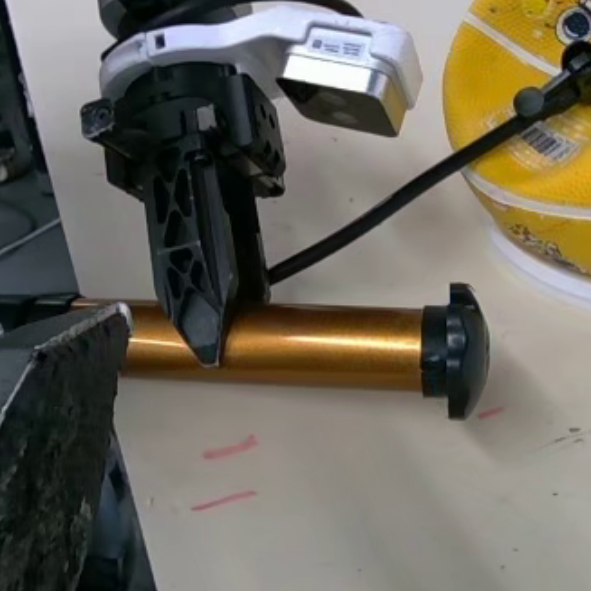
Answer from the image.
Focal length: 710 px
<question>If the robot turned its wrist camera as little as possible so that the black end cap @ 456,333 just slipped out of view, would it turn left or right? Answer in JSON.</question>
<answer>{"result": "left"}</answer>
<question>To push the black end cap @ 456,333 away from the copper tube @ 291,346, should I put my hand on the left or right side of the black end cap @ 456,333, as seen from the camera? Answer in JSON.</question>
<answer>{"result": "left"}</answer>
